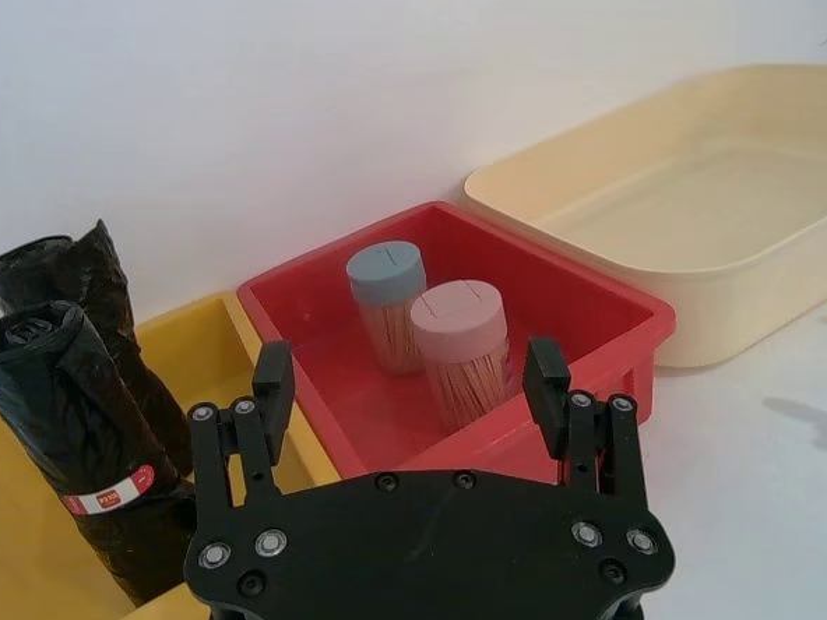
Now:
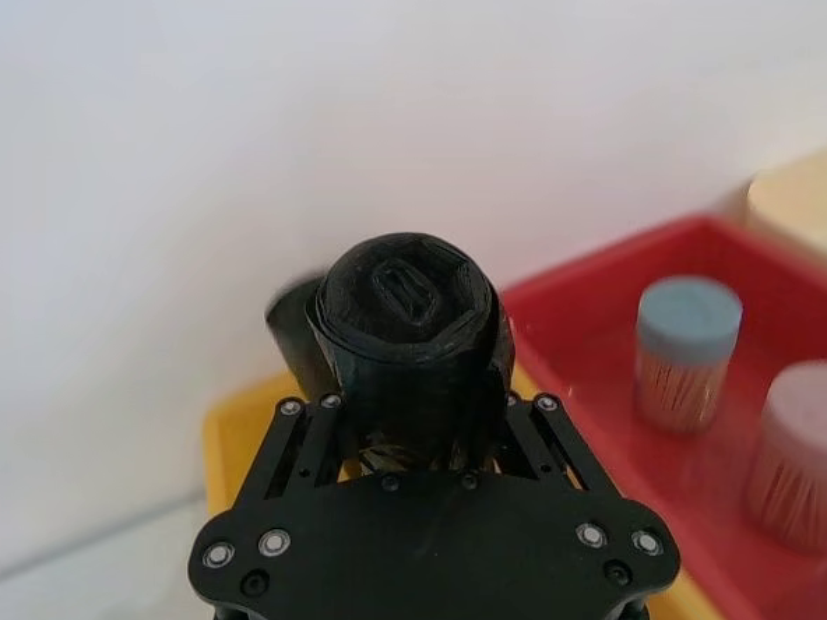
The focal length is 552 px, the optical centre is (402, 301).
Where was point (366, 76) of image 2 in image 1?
[100, 136]
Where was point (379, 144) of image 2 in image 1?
[120, 189]
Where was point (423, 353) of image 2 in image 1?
moved
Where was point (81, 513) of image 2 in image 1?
out of view
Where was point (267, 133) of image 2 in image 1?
[13, 181]
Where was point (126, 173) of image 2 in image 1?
out of view
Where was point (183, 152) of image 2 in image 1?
out of view
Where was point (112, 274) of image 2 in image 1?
out of view
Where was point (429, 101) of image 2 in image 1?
[161, 155]
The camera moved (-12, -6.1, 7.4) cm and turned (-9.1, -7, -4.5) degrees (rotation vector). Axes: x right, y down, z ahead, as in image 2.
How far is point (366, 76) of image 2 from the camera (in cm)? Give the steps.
In image 1: (100, 136)
Lens distortion: small
Without the rotation = (100, 136) rotated by (9.1, 7, 4.5) degrees = (184, 26)
Disparity in x = 184 - 366 = -182 px
Pixels from centre = 184 - 402 = -218 px
Depth = (focal length × move right - pixels from centre × move ahead) / disparity = (552 × (-12) - (-218) × 7.4) / (-182) = (-6624 - (-1613.2)) / (-182) = -5010.8 / (-182) = 27.5 cm
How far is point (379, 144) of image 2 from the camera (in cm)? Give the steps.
In image 1: (120, 189)
Lens distortion: small
Without the rotation = (120, 189) rotated by (9.1, 7, 4.5) degrees = (202, 83)
Disparity in x = 202 - 379 = -177 px
Pixels from centre = 202 - 402 = -200 px
Depth = (focal length × move right - pixels from centre × move ahead) / disparity = (552 × (-12) - (-200) × 7.4) / (-177) = (-6624 - (-1480)) / (-177) = -5144 / (-177) = 29.1 cm
